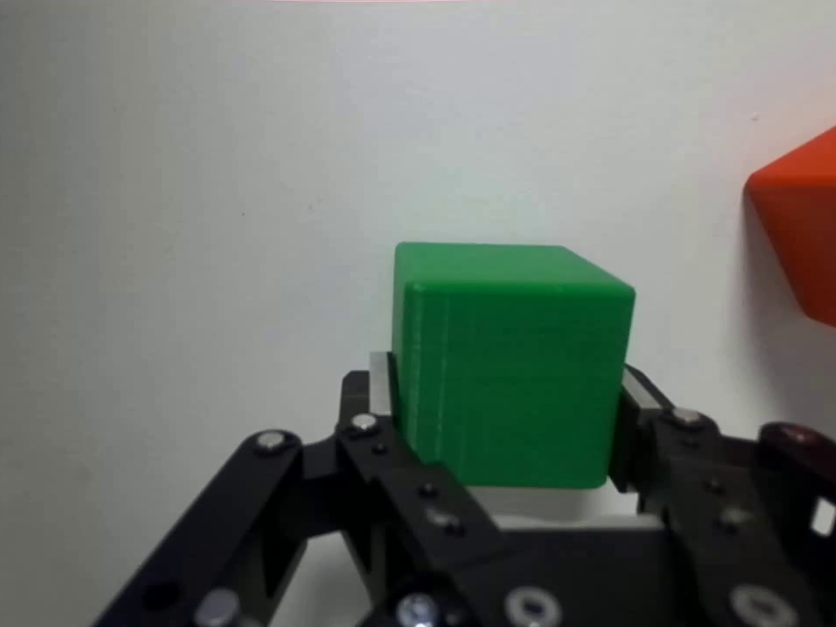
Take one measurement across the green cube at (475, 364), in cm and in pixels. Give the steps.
True size ~ 5.2 cm
Edge pixels: (396, 362), (622, 369)
Apparent size = sqrt((622 - 396)**2 + (369 - 362)**2) = 226 px
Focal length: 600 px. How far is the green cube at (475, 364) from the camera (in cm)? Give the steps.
Distance from the camera = focal length * true size / apparent size = 600 * 5.2 / 226 = 13.8 cm
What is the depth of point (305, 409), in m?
0.187
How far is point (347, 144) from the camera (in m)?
0.168
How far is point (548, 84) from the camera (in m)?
0.164
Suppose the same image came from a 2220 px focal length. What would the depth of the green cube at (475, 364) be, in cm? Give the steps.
Distance from the camera = focal length * true size / apparent size = 2220 * 5.2 / 226 = 51.1 cm
